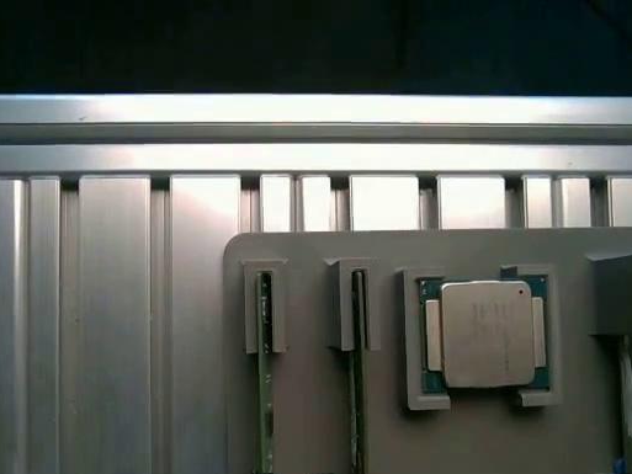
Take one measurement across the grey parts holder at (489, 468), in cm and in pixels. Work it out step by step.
True size: about 16.9 cm
Edges: (228, 411), (618, 405)
Size in pixels = sqrt((618 - 228)^2 + (411 - 405)^2) = 390 px
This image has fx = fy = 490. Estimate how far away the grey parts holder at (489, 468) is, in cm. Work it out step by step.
Depth = focal length * true size / size in pixels = 490 * 16.9 / 390 = 21.2 cm
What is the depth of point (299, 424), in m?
0.204
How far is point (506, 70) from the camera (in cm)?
110.8
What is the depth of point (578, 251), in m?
0.212
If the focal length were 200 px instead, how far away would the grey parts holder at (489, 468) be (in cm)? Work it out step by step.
Depth = focal length * true size / size in pixels = 200 * 16.9 / 390 = 8.7 cm
